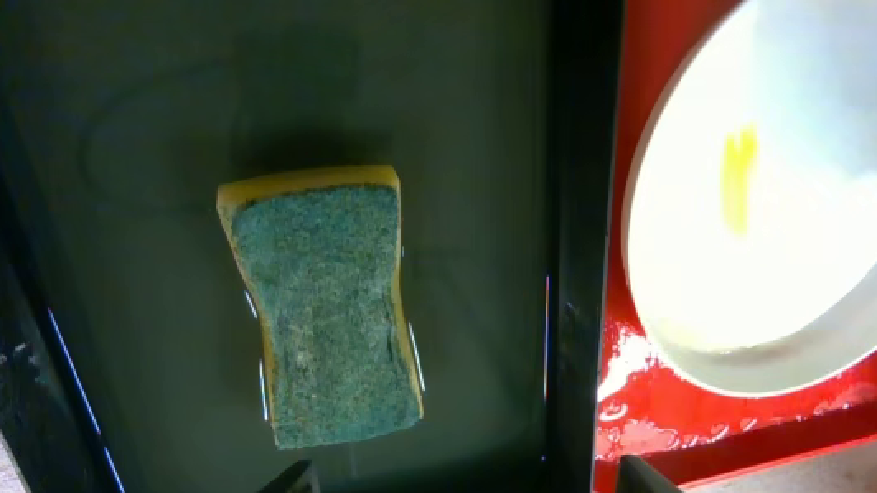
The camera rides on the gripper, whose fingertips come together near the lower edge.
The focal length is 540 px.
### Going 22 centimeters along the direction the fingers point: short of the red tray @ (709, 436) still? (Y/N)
N

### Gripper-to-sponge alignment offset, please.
4.8 centimeters left; 2.2 centimeters up

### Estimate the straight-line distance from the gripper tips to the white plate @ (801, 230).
22.4 centimeters

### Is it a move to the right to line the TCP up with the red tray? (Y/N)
Y

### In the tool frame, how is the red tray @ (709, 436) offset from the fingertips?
12.8 centimeters right; 12.0 centimeters down; 15.3 centimeters forward

